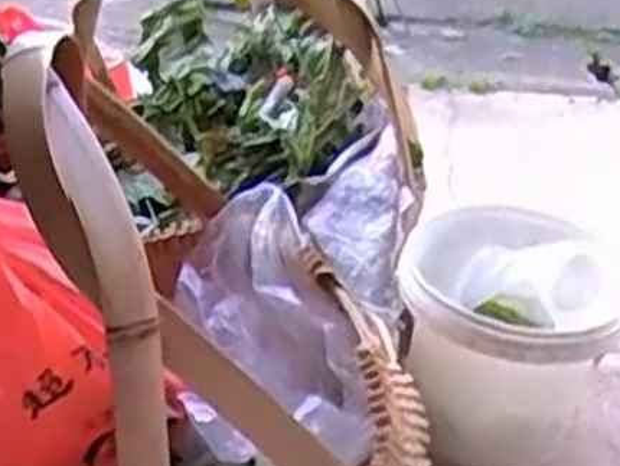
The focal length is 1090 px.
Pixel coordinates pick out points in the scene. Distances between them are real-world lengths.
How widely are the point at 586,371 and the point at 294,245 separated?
10.80 inches

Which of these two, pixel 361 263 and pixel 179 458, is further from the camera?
pixel 361 263

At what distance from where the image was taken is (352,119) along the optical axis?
123.6 cm

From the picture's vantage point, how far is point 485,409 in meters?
0.972

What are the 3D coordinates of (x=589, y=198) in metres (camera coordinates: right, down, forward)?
(0.387, -0.047, 1.572)

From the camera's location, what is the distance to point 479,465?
1.017 m

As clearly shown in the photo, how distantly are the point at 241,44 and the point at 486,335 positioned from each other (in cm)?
50.7

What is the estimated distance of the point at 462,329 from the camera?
3.108 ft

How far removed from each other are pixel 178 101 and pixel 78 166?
1.941 ft

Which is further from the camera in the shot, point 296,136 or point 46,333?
point 296,136

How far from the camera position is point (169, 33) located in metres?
1.242

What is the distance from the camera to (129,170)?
3.756ft

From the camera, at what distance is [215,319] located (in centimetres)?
92.4

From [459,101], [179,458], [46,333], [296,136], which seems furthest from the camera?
[459,101]

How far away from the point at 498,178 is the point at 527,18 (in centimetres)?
75.9

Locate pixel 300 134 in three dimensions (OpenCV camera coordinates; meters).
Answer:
(-0.010, -0.100, 1.127)

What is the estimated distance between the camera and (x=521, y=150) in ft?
5.647

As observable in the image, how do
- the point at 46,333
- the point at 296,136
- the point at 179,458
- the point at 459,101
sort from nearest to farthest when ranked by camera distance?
the point at 46,333
the point at 179,458
the point at 296,136
the point at 459,101

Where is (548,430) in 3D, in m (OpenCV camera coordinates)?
(0.218, 0.182, 1.020)

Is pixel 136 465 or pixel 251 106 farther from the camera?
pixel 251 106

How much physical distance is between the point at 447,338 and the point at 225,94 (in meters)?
0.408

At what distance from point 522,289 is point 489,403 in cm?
12.2

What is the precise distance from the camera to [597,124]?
5.905 ft
